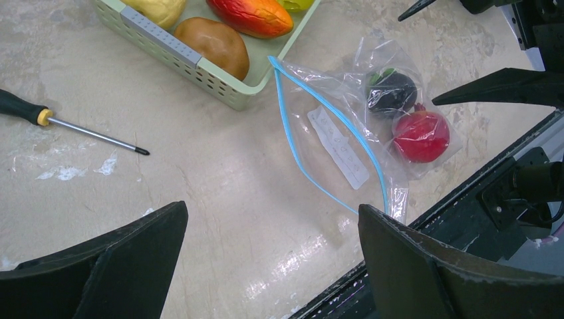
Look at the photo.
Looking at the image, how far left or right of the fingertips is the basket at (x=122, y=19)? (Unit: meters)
left: 0.146 meters
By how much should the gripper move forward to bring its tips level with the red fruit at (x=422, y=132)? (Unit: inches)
~7.8 inches
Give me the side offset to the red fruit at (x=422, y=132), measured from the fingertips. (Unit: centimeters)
right: 18.7 centimeters
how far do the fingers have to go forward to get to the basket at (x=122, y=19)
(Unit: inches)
~7.7 inches
